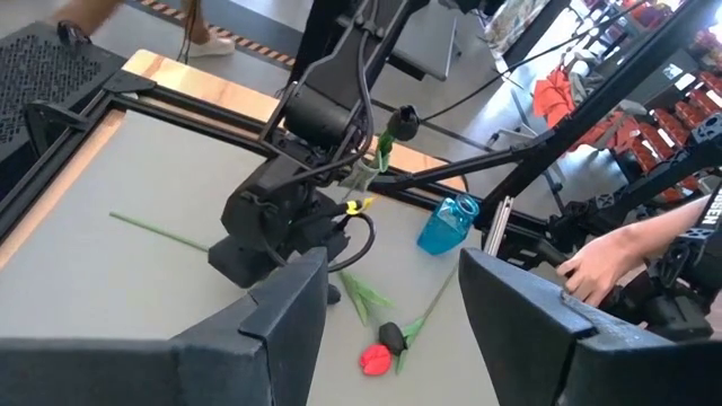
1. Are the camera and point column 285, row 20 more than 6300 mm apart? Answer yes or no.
no
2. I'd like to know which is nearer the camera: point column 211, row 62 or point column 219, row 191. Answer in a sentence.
It looks like point column 219, row 191 is nearer.
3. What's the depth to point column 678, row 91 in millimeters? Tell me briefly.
Depth: 3262 mm.
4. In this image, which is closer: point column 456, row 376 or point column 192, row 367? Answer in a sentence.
Point column 192, row 367 is the nearer one.
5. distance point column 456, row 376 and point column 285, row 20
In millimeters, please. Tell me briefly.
Around 2811 mm.
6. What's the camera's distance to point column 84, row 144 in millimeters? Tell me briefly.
Approximately 527 mm.
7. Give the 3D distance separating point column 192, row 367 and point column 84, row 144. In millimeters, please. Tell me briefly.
Around 634 mm, point to point.
